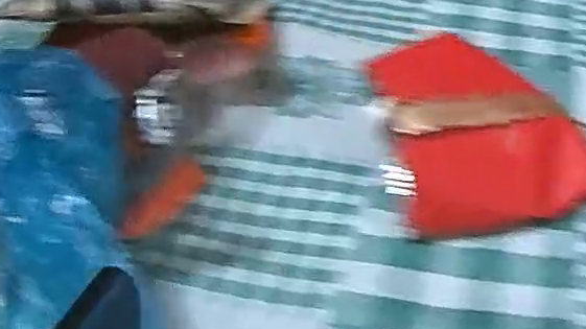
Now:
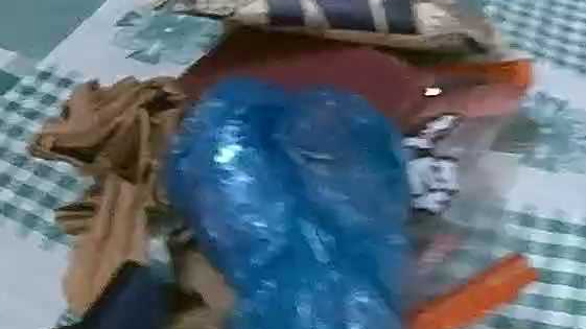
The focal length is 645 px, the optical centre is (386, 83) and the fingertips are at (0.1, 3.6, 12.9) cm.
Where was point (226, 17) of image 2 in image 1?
[23, 17]
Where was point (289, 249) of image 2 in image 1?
[16, 165]
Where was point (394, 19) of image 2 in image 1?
[141, 0]
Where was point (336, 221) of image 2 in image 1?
[47, 143]
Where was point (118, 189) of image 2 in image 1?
out of view
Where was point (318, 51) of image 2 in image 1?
[97, 35]
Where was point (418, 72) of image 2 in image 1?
[174, 43]
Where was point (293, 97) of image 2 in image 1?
[26, 58]
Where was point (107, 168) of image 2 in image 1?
out of view
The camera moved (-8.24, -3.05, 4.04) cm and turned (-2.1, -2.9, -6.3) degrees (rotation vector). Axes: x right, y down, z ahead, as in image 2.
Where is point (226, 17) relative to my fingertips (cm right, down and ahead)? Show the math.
In image 1: (23, 17)
Lens distortion: too large to triangulate
Depth by eye ≈ 20.1 cm
Right of the camera = (x − centre x) × depth ÷ focal length = (226 − 386) × 20.1 ÷ 645 = -5.0 cm
Down from the camera = (y − centre y) × depth ÷ focal length = (17 − 83) × 20.1 ÷ 645 = -2.1 cm
Offset = (right, down, depth) − fingertips = (-5.0, -2.1, 20.1) − (0.1, 3.6, 12.9) = (-5.1, -5.7, 7.2) cm
Between the fingers? no
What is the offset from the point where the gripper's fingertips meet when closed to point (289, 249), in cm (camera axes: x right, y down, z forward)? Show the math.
In image 1: (16, 165)
Lens distortion: too large to triangulate
Depth by eye ≈ 13.2 cm
Right of the camera ≈ -2.1 cm
Down from the camera ≈ 3.5 cm
Offset = (right, down, depth) − fingertips = (-2.1, 3.5, 13.2) − (0.1, 3.6, 12.9) = (-2.2, -0.1, 0.3) cm
Between the fingers? maybe
